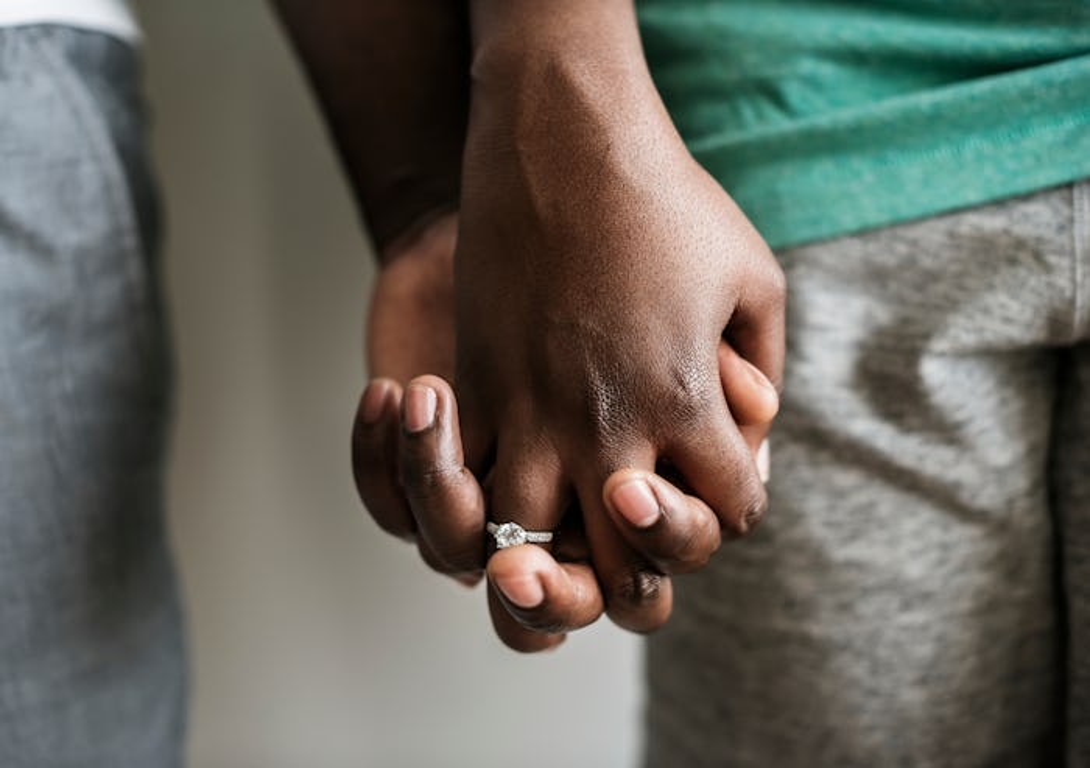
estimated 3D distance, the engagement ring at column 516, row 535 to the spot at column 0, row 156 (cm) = 20.3
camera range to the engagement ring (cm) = 37.6
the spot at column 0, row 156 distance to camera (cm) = 43.6
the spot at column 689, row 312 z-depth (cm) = 36.8
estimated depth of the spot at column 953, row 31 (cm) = 42.3
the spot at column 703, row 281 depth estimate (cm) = 37.0
